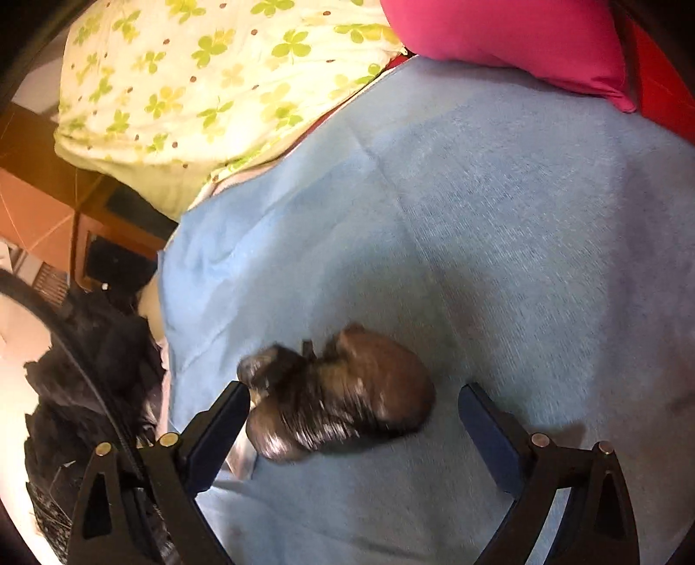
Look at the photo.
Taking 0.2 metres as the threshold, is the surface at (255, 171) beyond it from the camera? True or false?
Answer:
True.
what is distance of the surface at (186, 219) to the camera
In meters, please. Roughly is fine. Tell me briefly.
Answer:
Roughly 0.41 metres.
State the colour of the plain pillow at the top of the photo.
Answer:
The plain pillow is bright pink.
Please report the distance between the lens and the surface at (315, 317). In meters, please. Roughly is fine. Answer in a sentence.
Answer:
Its depth is about 0.20 metres.
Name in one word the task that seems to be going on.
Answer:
Grasping
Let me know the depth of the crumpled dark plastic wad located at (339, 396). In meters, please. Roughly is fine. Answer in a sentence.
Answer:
It's 0.10 metres away.
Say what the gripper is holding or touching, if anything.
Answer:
The gripper doesn't appear to be holding anything, though a crumpled dark, shiny item lies between its open jaws.
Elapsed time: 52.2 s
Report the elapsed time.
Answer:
The elapsed time is 52.2 seconds.
